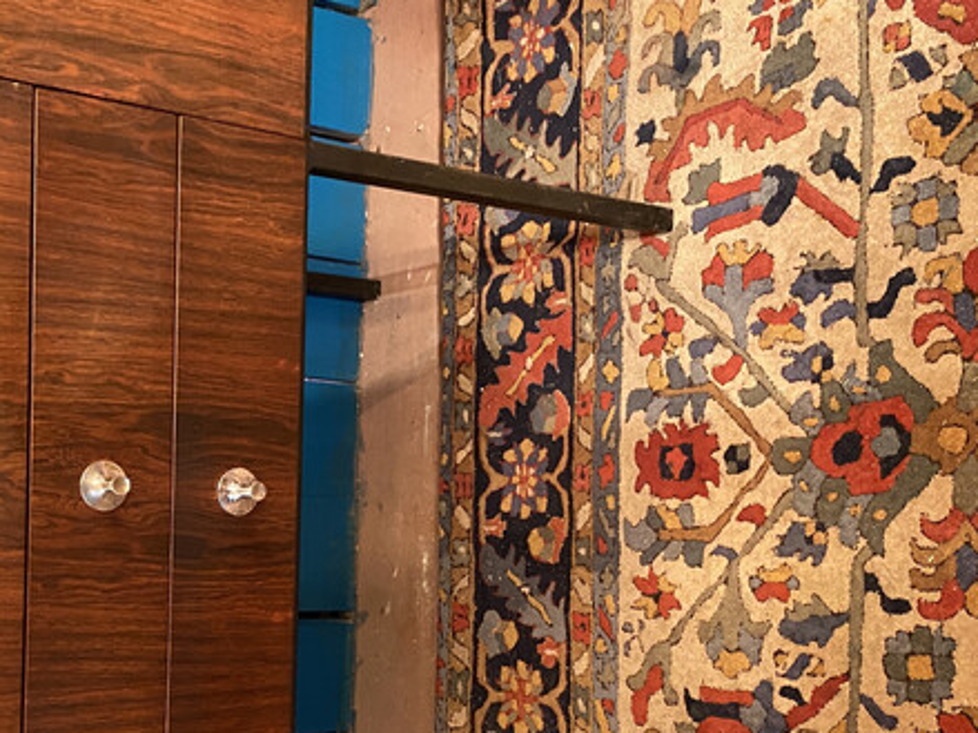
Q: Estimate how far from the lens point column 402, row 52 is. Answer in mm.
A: 1318 millimeters
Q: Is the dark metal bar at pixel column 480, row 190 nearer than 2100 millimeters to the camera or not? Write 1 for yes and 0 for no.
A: 1
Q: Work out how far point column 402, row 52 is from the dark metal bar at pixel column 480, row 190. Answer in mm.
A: 352 millimeters
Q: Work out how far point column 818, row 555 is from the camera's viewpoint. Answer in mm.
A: 963 millimeters
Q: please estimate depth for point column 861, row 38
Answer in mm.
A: 943 millimeters
